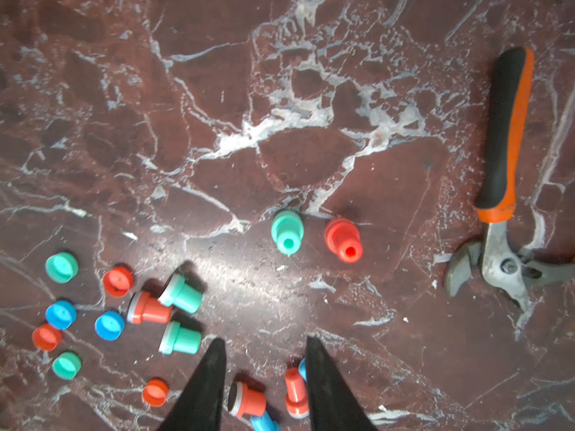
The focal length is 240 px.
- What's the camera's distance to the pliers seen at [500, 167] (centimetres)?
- About 18.7 centimetres from the camera.
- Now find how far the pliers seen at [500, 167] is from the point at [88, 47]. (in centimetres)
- About 32.0 centimetres.
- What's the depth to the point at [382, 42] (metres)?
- The depth is 0.179 metres.
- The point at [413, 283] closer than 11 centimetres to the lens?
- nope
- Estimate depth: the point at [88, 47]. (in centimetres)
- Looks like 17.3 centimetres.
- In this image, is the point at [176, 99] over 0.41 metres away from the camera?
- nope
